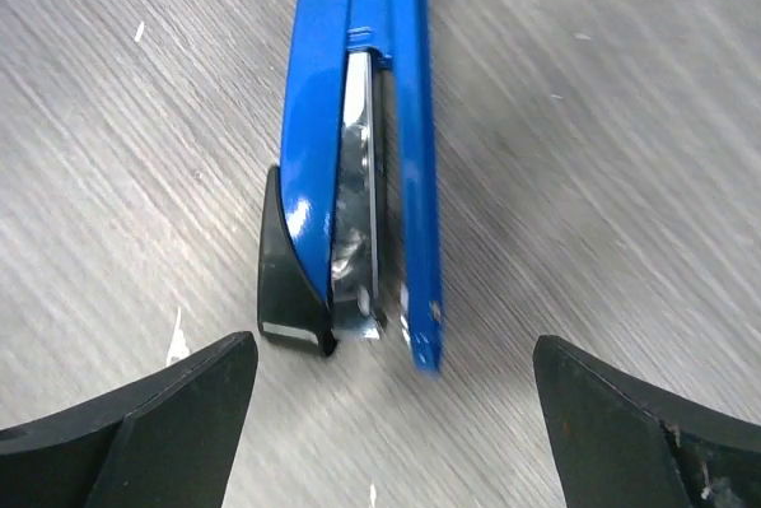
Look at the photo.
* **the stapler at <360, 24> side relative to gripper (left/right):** left
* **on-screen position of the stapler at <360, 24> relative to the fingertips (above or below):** above
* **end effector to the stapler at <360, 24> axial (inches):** 3.2
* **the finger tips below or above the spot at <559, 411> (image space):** above
